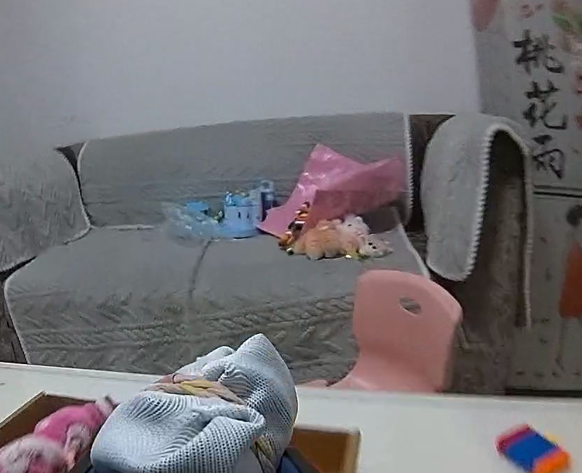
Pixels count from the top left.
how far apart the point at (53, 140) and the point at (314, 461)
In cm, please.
That's roughly 191.1 centimetres.

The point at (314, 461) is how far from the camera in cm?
About 41.4 centimetres.

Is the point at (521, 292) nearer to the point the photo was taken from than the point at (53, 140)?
yep

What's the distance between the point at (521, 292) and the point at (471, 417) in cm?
About 73.7 centimetres, straight-line.

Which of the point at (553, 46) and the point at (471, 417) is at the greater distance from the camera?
I think the point at (553, 46).

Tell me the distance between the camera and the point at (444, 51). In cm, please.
The camera is 168.1 centimetres from the point at (444, 51).

